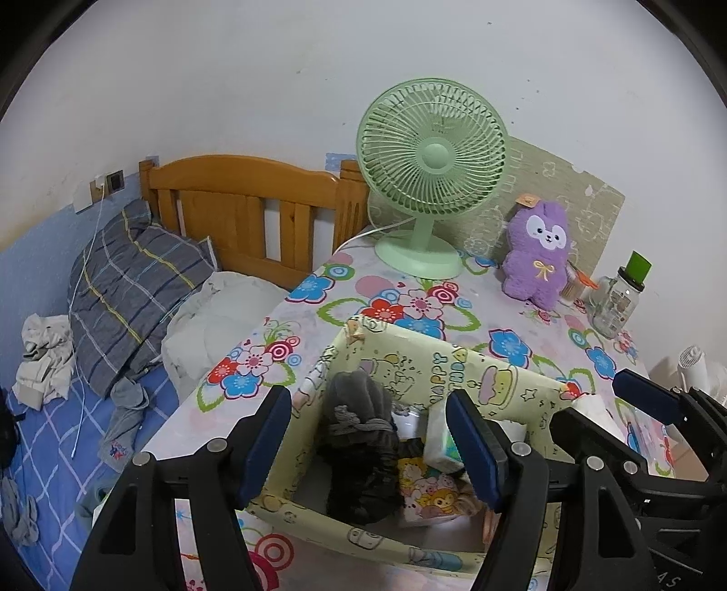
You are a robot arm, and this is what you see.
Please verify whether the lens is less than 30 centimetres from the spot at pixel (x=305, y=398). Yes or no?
yes
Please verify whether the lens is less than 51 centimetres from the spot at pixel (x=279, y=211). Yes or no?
no
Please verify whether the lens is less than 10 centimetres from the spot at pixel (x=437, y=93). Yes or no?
no
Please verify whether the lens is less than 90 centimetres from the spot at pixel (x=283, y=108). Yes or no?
yes
